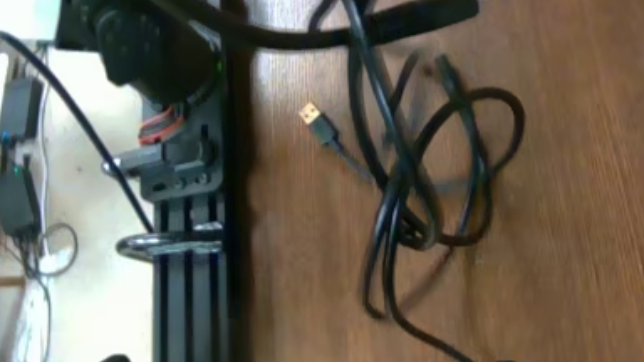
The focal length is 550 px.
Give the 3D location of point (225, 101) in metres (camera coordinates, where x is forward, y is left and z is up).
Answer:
(0.415, 0.073, 0.061)

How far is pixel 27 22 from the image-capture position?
0.296 metres

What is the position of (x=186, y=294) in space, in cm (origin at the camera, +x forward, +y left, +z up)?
(39.0, 9.7, -8.2)

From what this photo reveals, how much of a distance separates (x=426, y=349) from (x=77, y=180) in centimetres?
148.0

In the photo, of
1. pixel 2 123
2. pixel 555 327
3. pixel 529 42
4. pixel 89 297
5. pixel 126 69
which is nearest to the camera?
pixel 555 327

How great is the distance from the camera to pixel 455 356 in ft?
1.088

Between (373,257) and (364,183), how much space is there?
6.5 cm

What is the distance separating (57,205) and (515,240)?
154.2 centimetres

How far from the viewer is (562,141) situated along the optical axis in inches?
13.83

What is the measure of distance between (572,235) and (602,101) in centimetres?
9.1

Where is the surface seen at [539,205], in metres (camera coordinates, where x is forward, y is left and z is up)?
(0.344, -0.137, -0.015)

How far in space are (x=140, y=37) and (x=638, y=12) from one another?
321mm

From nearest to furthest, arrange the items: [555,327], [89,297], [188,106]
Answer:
[555,327]
[188,106]
[89,297]

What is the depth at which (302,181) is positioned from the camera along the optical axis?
15.61 inches

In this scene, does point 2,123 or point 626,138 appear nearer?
point 626,138

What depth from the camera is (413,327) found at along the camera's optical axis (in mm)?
344

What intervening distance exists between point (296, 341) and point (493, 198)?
16.1 centimetres

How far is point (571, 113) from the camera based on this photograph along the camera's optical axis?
0.355 metres

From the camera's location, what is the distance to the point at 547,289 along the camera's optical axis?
12.95 inches

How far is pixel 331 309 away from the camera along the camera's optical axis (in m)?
0.364

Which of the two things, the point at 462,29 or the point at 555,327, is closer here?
the point at 555,327

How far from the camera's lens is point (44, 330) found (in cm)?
147.7

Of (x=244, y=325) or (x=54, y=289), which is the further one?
(x=54, y=289)
